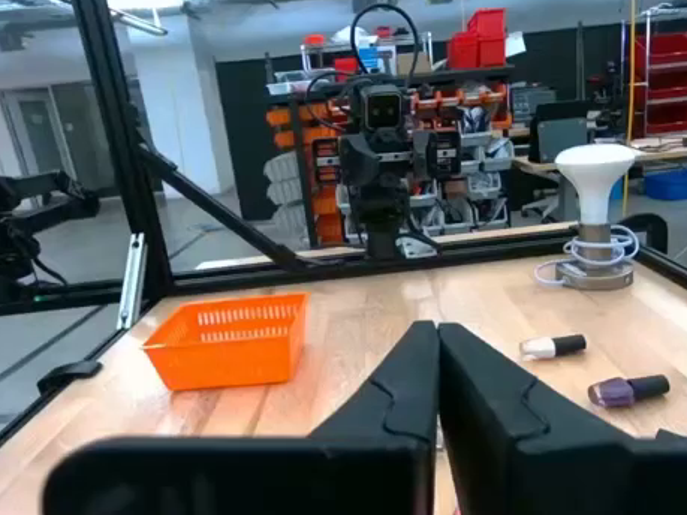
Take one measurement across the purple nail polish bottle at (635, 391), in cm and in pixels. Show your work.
Real size ≈ 6.2 cm
Edges: (588, 394), (667, 389)
Size in pixels = √((667 - 588)² + (394 - 389)²) = 79 px
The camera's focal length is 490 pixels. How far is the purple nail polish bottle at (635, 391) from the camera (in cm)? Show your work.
Distance = focal length × real size / size in pixels = 490 × 6.2 / 79 = 38.5 cm
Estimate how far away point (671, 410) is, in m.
0.37
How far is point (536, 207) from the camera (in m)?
3.75
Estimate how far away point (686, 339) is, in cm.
47.2
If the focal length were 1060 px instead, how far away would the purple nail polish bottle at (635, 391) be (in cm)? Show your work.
Distance = focal length × real size / size in pixels = 1060 × 6.2 / 79 = 83.2 cm
